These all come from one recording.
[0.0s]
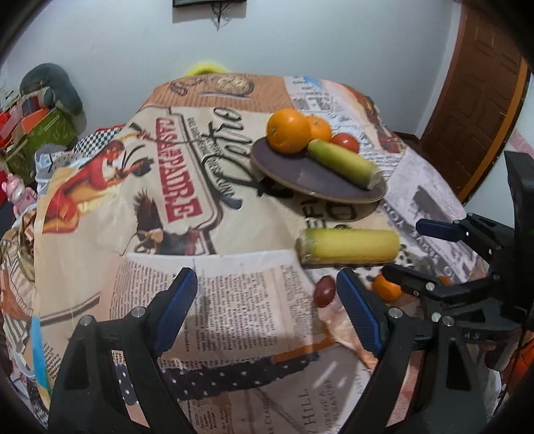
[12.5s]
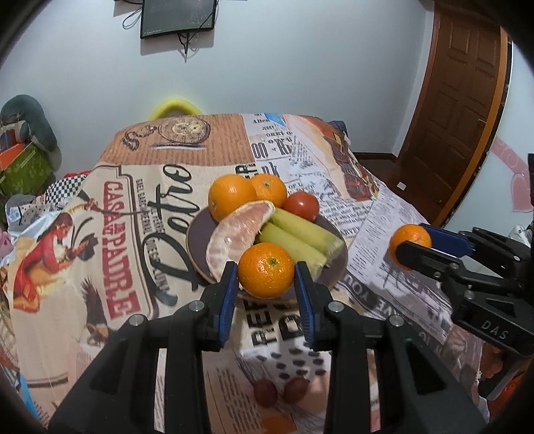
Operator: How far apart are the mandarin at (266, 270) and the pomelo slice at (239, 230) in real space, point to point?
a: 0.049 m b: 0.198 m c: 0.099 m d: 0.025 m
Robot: c
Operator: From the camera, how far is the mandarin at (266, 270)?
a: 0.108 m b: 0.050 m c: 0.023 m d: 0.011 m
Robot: a
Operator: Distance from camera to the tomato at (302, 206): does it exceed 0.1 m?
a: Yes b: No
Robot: a
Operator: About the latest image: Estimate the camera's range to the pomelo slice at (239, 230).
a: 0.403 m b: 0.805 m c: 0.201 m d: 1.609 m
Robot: c
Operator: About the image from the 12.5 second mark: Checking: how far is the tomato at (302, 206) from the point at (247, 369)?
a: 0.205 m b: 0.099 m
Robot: a
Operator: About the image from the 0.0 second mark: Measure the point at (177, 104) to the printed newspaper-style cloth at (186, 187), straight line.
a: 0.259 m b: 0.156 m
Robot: a
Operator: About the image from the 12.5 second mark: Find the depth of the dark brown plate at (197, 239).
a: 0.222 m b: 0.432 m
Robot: a
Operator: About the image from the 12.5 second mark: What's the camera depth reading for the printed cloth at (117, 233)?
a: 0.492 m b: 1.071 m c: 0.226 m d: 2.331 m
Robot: c
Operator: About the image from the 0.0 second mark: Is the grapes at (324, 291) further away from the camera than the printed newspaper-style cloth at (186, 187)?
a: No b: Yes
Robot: a
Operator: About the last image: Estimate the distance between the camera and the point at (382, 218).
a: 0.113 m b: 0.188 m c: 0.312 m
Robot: c
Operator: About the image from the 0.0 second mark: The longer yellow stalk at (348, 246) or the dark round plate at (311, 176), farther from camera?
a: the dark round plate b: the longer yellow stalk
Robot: a
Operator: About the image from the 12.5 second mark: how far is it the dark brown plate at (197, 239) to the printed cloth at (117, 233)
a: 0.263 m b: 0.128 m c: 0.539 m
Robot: b
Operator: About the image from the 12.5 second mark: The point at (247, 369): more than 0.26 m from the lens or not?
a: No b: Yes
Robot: a
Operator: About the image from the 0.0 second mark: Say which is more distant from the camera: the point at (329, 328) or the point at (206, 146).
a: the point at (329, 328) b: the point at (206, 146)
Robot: b
